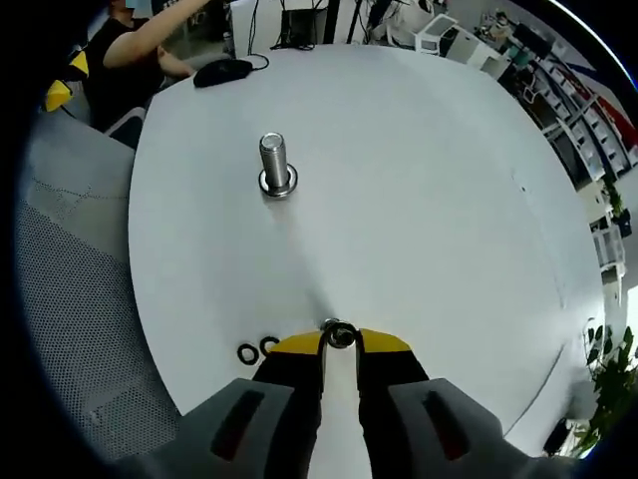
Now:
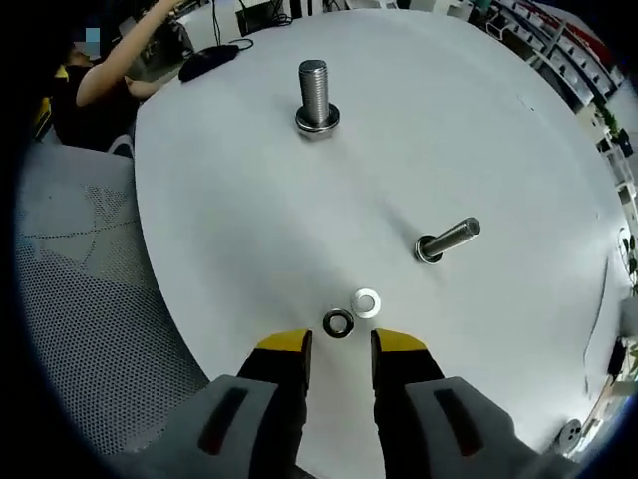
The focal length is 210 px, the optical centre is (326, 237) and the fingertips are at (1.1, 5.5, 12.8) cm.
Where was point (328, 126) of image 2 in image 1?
[284, 191]
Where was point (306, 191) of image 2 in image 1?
[251, 244]
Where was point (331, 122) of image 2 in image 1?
[288, 188]
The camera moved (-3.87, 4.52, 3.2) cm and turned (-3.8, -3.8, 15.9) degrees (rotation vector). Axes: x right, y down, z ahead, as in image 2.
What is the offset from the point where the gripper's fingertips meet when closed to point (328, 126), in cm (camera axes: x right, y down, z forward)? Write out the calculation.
Match in image 1: (284, 191)
Lens distortion: too large to triangulate
Depth by eye ≈ 15.0 cm
Right of the camera ≈ 0.1 cm
Down from the camera ≈ -8.8 cm
Offset = (right, down, depth) - fingertips = (0.1, -8.8, 15.0) - (1.1, 5.5, 12.8) = (-1.0, -14.3, 2.2) cm
Between the fingers? no
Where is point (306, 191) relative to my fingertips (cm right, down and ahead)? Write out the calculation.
Match in image 1: (251, 244)
Lens distortion: small
Without the rotation = (251, 244) rotated by (3.8, 3.8, -15.9) degrees = (269, 248)
Disparity in y = 248 - 191 = 57 px
Pixels from centre = 248 - 237 = 11 px
Depth = (focal length · move down - pixels from centre · move ahead) / disparity = (210 · 4.52 - 11 · 3.2) / 57 = (949.2 - 35.2) / 57 = 914 / 57 = 16.0 cm
Right of the camera = (x - centre x) · depth / focal length = (306 - 326) · 16.0 / 210 = -1.5 cm
Down from the camera = (y - centre y) · depth / focal length = (191 - 237) · 16.0 / 210 = -3.5 cm
Offset = (right, down, depth) - fingertips = (-1.5, -3.5, 16.0) - (1.1, 5.5, 12.8) = (-2.6, -9.0, 3.2) cm
Between the fingers? no
